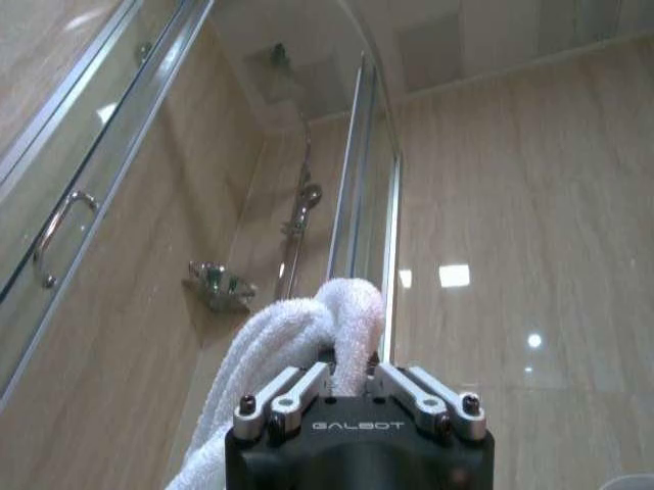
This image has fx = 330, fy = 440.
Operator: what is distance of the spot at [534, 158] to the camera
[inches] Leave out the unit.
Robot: 51.8
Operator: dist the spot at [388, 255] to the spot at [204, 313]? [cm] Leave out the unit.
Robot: 83.3
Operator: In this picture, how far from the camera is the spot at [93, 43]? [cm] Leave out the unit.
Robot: 111.5
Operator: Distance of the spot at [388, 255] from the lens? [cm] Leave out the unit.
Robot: 129.9
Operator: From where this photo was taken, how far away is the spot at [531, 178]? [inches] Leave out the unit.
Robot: 50.4
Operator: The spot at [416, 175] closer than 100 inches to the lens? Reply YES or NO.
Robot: YES
